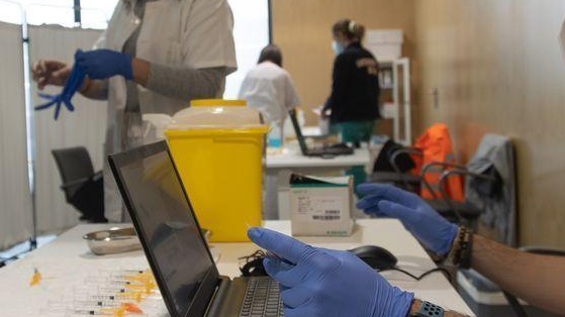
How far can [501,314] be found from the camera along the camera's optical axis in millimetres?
2797

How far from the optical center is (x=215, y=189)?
1.61m

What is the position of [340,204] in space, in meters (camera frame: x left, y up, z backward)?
(-0.13, -0.11, -1.65)

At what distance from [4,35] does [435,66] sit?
3.36 m

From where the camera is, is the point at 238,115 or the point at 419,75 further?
the point at 419,75

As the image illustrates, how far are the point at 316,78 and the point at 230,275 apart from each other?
557 centimetres

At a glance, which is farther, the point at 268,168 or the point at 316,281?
the point at 268,168

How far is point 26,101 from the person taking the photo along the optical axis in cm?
457

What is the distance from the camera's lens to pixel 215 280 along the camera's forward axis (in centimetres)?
122

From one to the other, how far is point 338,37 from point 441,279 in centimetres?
425

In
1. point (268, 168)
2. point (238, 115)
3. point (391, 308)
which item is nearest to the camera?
point (391, 308)

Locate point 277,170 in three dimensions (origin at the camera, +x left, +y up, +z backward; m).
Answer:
(0.03, -0.06, -3.56)

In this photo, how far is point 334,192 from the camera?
1637 mm

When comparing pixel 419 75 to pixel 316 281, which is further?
pixel 419 75

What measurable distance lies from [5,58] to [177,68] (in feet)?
9.14

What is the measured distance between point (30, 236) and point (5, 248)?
0.26 metres

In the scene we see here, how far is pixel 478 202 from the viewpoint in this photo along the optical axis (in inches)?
145

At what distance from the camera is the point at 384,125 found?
7.00 meters

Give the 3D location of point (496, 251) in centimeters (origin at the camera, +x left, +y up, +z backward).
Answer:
(-44, -19, -148)

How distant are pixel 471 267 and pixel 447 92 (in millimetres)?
3938

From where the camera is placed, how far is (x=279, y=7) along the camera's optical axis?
22.2 feet

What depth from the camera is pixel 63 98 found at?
1.95 metres

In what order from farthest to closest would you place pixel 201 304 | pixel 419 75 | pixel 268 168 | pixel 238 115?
pixel 419 75 > pixel 268 168 > pixel 238 115 > pixel 201 304
